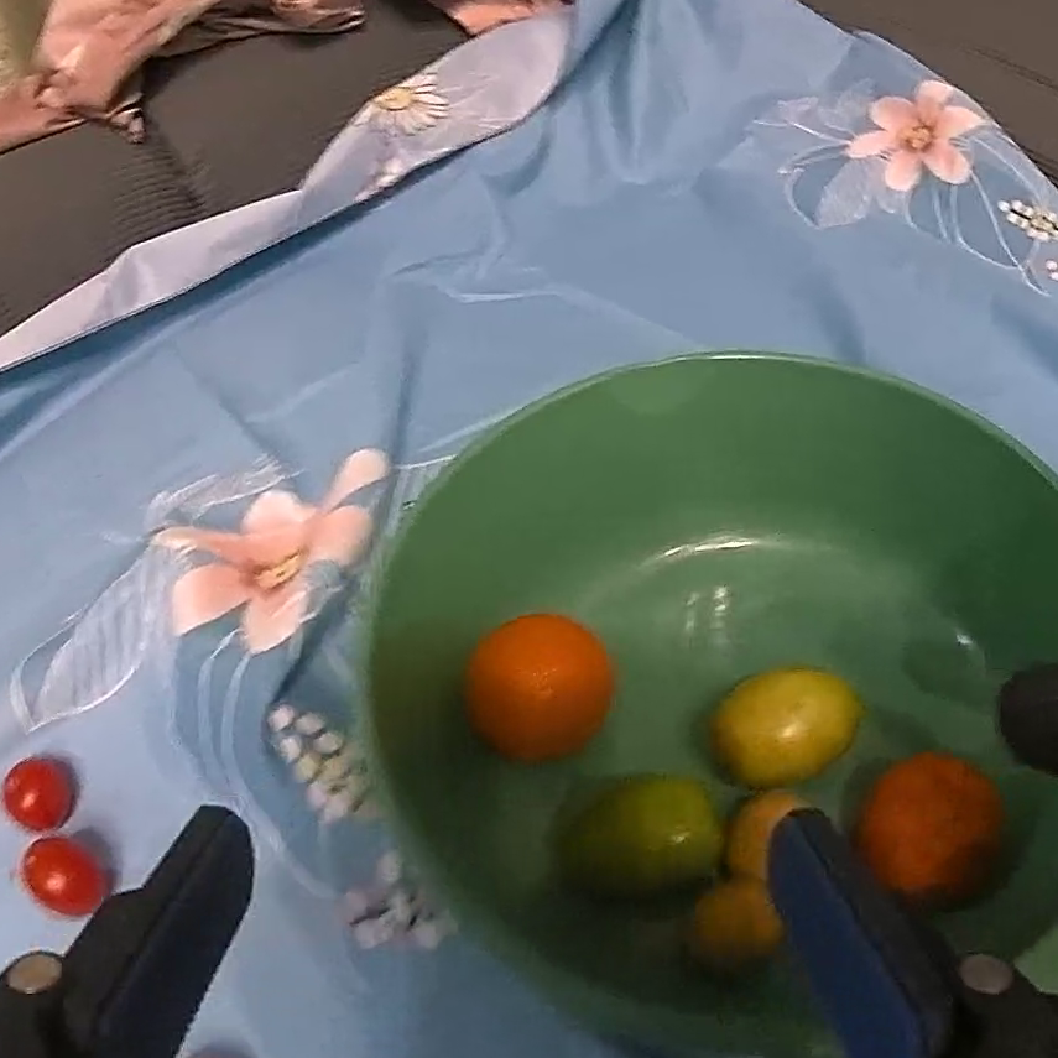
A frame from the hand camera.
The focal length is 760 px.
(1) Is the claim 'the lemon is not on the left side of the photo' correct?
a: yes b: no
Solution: a
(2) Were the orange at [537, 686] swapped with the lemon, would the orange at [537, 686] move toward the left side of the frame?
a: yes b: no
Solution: b
